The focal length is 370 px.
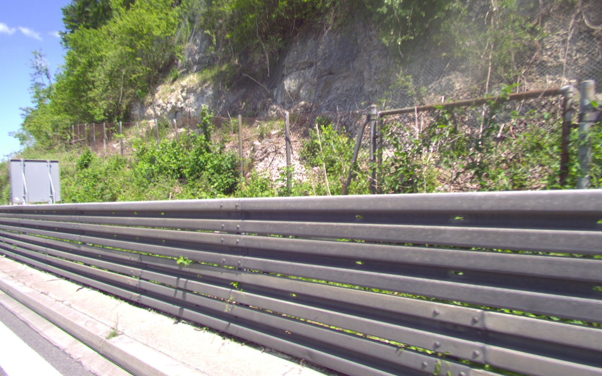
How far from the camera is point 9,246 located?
9248 mm

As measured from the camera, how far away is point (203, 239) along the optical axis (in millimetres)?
6660

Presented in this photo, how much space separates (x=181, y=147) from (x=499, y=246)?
38.0 feet

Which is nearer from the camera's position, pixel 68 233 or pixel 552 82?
pixel 552 82

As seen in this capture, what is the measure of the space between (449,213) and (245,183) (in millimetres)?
5694

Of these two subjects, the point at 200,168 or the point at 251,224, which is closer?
the point at 251,224

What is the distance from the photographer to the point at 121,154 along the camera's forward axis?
1735 cm

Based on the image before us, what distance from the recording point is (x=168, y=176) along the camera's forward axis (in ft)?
36.0

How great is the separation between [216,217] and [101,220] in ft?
8.89

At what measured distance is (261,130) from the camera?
14.9 metres

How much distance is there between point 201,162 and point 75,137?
781 inches

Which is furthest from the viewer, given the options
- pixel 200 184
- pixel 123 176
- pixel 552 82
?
pixel 123 176

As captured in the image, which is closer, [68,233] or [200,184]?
[68,233]

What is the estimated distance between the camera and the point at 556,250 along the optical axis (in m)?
1.86

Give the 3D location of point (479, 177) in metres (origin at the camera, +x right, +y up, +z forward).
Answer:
(1.71, 0.09, 3.63)

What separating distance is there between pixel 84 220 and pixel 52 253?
193cm

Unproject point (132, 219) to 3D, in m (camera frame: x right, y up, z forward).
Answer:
(-2.13, -0.38, 4.60)

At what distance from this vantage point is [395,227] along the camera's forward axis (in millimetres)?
2366

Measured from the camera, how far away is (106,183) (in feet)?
44.7

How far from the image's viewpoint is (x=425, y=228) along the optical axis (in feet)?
7.40

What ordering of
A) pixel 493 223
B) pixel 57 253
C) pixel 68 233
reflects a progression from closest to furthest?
pixel 493 223 < pixel 68 233 < pixel 57 253

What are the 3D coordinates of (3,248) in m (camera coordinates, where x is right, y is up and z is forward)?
(-8.36, -1.64, 10.04)

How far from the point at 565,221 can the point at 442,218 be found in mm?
589
